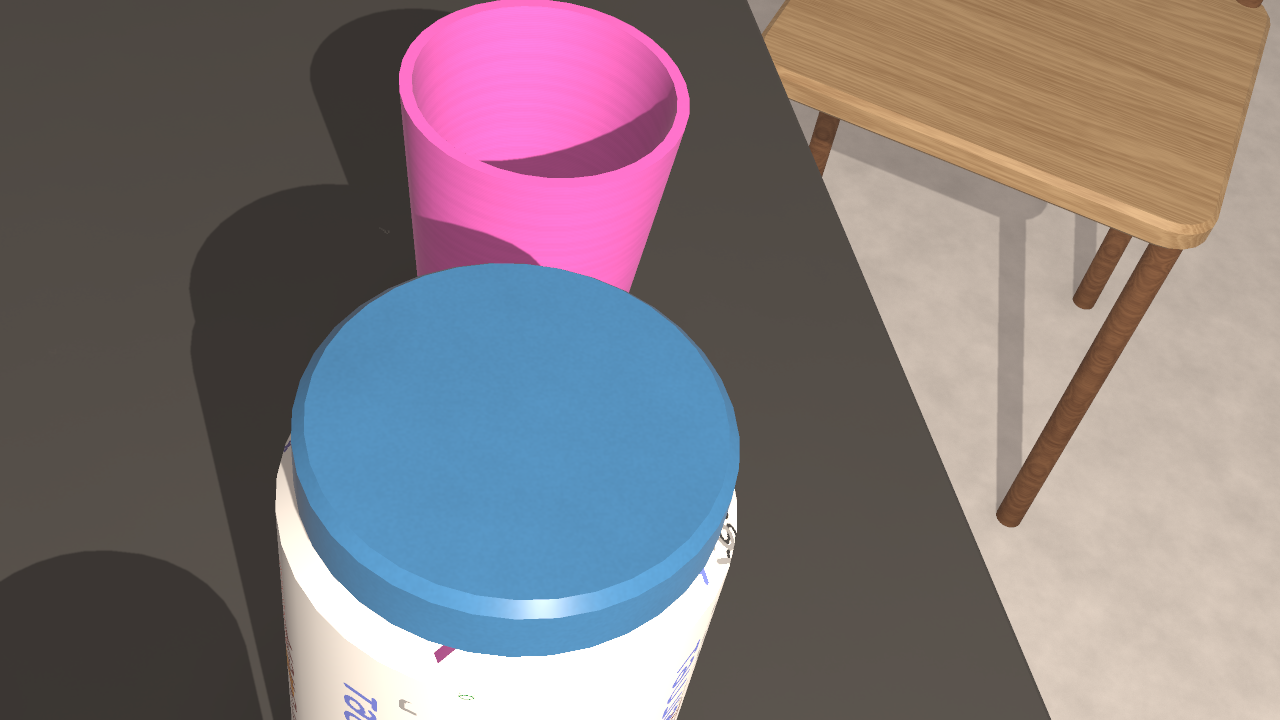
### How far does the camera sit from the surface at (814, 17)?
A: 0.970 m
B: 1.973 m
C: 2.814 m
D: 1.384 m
D

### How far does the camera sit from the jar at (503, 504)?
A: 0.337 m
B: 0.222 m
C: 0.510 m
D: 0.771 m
B

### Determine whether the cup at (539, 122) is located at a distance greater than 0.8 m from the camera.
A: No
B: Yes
A

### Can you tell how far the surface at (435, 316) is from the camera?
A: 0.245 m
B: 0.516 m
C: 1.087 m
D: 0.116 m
A

